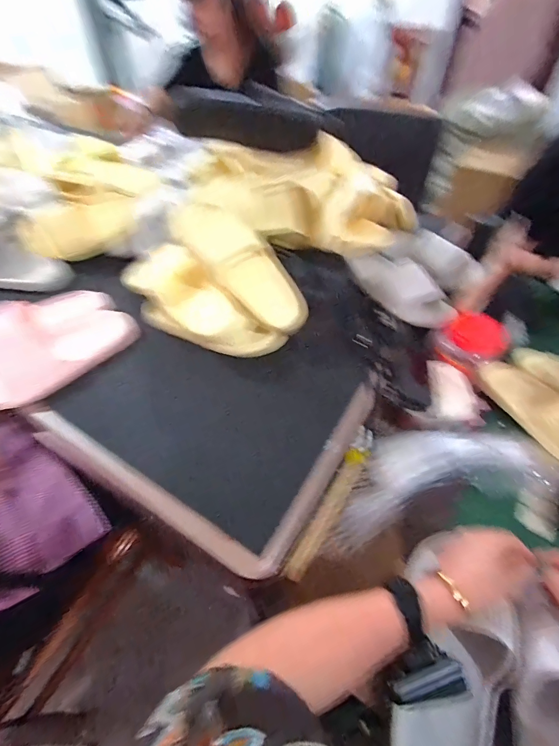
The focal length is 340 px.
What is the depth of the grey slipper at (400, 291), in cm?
67.2
